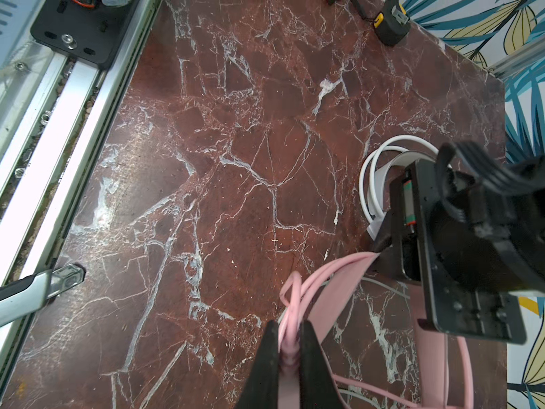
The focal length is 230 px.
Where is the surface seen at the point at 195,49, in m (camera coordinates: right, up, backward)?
(-0.102, 0.193, -0.312)

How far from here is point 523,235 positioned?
0.294 feet

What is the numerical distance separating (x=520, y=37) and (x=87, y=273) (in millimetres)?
897

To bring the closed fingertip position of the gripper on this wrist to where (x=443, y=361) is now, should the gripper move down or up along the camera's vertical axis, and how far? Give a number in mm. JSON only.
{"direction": "down", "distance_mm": 70}

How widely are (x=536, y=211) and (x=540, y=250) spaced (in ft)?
0.05

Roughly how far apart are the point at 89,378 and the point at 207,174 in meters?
0.23

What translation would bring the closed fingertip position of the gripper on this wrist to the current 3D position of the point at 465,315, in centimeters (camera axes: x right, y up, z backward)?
(10.2, -0.9, -2.7)

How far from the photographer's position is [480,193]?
0.10 m

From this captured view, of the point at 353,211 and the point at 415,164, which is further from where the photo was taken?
the point at 353,211

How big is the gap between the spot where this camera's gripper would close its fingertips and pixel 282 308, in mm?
221

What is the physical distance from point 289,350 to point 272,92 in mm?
323

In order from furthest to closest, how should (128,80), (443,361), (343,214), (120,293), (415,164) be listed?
(343,214) → (128,80) → (120,293) → (443,361) → (415,164)

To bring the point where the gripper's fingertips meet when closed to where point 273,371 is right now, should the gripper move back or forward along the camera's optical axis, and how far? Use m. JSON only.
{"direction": "back", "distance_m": 0.027}

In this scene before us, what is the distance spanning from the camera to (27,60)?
0.25m

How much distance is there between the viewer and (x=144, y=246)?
268 millimetres

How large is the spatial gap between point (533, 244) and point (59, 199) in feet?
1.20

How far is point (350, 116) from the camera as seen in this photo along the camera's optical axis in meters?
0.37

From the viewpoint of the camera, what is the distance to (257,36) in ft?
1.12

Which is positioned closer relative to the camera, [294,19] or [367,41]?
[294,19]

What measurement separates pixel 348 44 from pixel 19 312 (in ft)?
1.74

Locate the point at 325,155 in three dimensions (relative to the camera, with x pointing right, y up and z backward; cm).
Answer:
(8.2, 7.0, -34.8)

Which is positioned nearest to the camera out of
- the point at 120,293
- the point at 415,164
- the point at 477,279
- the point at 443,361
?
the point at 477,279

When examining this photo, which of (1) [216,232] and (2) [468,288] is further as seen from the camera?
(1) [216,232]

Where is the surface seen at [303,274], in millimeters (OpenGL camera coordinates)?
(43, -89, -315)

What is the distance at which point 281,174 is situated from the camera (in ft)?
1.06

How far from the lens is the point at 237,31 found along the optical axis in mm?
333

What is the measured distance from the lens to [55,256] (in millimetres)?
246
